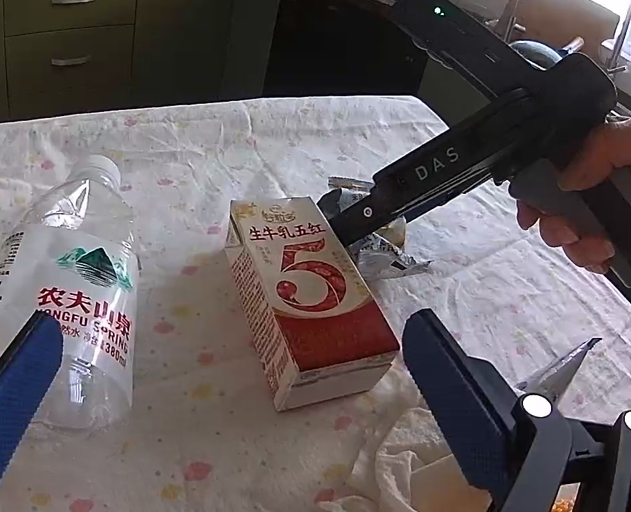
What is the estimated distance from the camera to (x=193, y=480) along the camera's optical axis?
0.15 meters

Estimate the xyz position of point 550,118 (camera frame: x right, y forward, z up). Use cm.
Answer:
(10.8, 16.0, 5.5)

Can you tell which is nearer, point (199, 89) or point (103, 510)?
point (103, 510)

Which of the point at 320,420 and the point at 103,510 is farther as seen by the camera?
the point at 320,420

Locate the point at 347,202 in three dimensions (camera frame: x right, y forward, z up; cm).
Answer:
(2.0, 26.3, 3.3)

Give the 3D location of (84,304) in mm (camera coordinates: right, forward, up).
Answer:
(-80, 132, -19)

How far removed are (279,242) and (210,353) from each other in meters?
0.07

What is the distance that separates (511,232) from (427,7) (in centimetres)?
24.8

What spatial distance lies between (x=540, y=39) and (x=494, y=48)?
4.189 feet

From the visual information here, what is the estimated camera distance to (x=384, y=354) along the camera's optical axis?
18.1 cm

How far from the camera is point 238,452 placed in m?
0.17

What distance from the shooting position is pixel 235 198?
293 mm

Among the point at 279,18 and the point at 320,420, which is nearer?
the point at 320,420

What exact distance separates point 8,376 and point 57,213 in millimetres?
113

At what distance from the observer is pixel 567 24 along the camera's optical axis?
3.432 feet

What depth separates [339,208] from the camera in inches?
10.13

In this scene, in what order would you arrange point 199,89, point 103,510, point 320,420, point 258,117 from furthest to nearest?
point 199,89 → point 258,117 → point 320,420 → point 103,510

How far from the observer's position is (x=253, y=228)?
219 mm

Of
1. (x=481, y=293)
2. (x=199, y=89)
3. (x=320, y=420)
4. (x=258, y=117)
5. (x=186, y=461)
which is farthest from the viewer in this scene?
(x=199, y=89)

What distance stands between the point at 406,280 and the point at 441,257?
0.05m

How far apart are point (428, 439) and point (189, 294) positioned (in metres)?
0.14

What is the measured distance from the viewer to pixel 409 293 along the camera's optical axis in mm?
270

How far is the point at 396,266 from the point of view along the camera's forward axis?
0.924 ft
